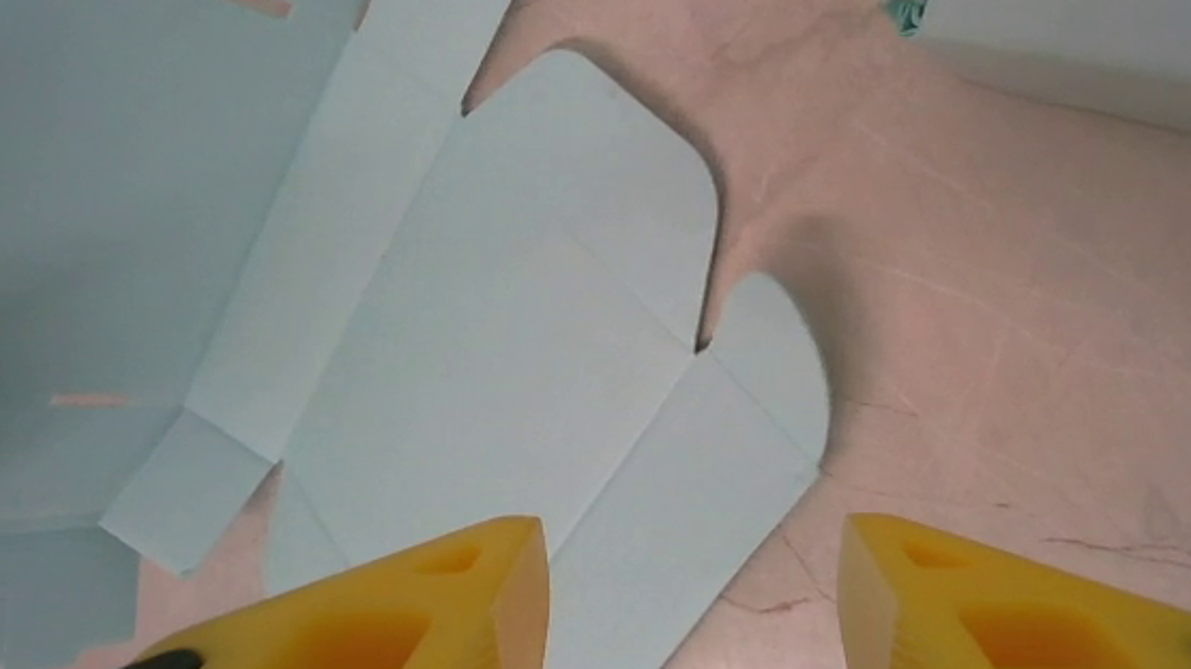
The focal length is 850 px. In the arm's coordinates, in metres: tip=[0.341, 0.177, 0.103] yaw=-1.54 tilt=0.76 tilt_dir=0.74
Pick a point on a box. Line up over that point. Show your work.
Box: at (494, 303)
Spot straight below the gripper: (926, 446)
Gap right in the image ≈ -0.120 m
Gap up in the image ≈ 0.031 m
Image right, in the arm's axes = (cos(yaw), sin(yaw)) = (cos(-1.54), sin(-1.54)) = (0.031, -1.000)
Image up, in the arm's axes = (-sin(yaw), cos(yaw)) = (1.000, 0.031)
Move = gap right · image right + gap up · image up = -0.120 · (0.031, -1.000) + 0.031 · (1.000, 0.031) = (0.027, 0.121) m
Goal = tip + move = (0.341, 0.177) + (0.027, 0.121) = (0.368, 0.298) m
Distance to move = √(0.027² + 0.121²) = 0.124 m
Lined up before the move (within 0.02 m)? 0.124 ≥ 0.02, so no
